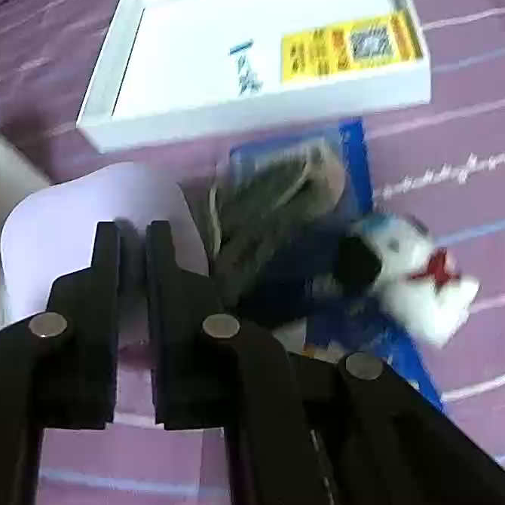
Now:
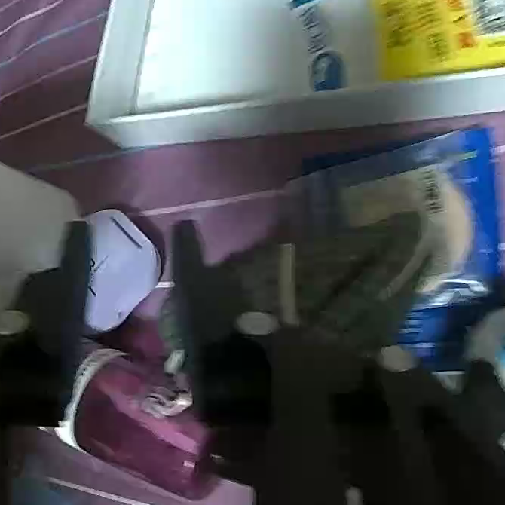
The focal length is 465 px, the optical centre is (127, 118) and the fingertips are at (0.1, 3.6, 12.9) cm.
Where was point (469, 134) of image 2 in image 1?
[343, 122]
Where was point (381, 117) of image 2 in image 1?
[284, 116]
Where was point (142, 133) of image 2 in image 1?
[117, 133]
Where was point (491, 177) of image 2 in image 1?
[360, 149]
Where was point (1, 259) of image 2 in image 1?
out of view
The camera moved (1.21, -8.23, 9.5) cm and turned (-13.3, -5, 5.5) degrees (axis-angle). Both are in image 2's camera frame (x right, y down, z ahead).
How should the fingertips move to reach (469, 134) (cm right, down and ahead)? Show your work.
Same point in image 1: (343, 122)
Lens distortion: significant, but it mostly cancels in the depth
Without the rotation = (343, 122) rotated by (13.3, 5, -5.5) degrees = (396, -15)
Disparity in y = -15 − 134 = -149 px
Pixels from centre = -15 − 118 = -133 px
Depth = (focal length × move down − pixels from centre × move ahead) ÷ disparity = (465 × (-8.23) − (-133) × 9.5) ÷ (-149) = (-3826.95 − (-1263.5)) ÷ (-149) = -2563.45 ÷ (-149) = 17.2 cm
Right of the camera ≈ 15.8 cm
Down from the camera ≈ 0.7 cm
From the fingertips = (right, down, depth) − fingertips = (15.8, 0.7, 17.2) − (0.1, 3.6, 12.9) = (15.7, -2.9, 4.3) cm
Between the fingers? no
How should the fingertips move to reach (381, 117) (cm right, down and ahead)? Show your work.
Same point in image 1: (284, 116)
Lens distortion: significant, but it mostly cancels in the depth
Without the rotation = (284, 116) rotated by (13.3, 5, -5.5) degrees = (331, -14)
Disparity in y = -14 − 117 = -131 px
Pixels from centre = -14 − 118 = -132 px
Depth = (focal length × move down − pixels from centre × move ahead) ÷ disparity = (465 × (-8.23) − (-132) × 9.5) ÷ (-131) = (-3826.95 − (-1254)) ÷ (-131) = -2572.95 ÷ (-131) = 19.6 cm
Right of the camera ≈ 12.0 cm
Down from the camera ≈ 0.0 cm
From the fingertips = (right, down, depth) − fingertips = (12.0, 0.0, 19.6) − (0.1, 3.6, 12.9) = (11.9, -3.6, 6.7) cm
Between the fingers? no
